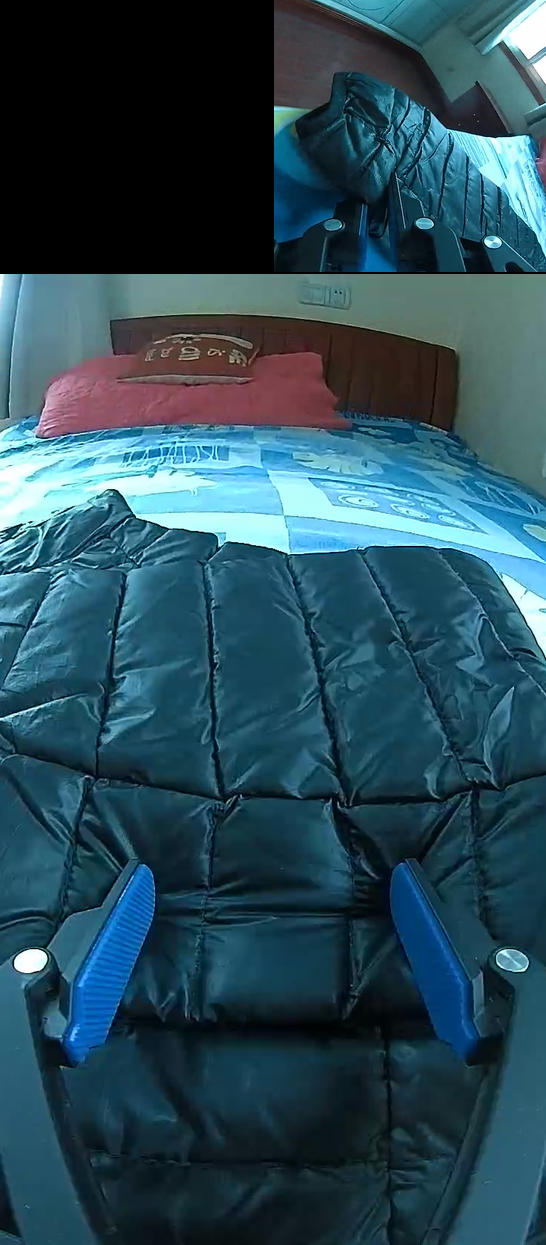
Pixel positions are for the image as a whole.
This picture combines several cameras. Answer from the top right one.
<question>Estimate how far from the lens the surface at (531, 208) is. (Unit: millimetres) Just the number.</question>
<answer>583</answer>
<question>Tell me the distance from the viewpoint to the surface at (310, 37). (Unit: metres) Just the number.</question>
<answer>1.158</answer>
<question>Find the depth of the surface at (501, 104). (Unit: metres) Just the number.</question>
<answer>1.846</answer>
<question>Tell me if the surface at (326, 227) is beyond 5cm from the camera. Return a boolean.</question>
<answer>true</answer>
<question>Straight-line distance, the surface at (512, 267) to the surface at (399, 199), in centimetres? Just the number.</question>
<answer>5.7</answer>
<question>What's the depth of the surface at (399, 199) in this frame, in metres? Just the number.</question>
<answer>0.096</answer>
